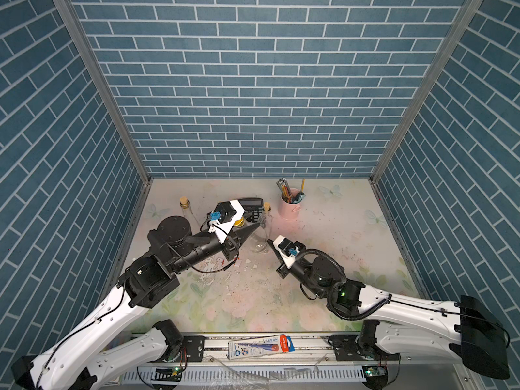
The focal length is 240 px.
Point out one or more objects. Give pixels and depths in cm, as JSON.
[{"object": "pens in bucket", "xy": [282, 183], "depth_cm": 97.0}]
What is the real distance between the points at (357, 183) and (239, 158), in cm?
61.7
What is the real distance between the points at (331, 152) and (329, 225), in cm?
35.6
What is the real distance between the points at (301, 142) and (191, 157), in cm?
53.1
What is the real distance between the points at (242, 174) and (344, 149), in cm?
51.5
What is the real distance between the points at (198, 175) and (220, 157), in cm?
17.6
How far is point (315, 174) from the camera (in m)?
1.274
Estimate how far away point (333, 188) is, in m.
1.207
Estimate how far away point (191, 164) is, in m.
1.204
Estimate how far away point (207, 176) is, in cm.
127.8
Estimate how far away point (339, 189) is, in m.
1.204
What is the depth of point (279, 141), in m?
1.106
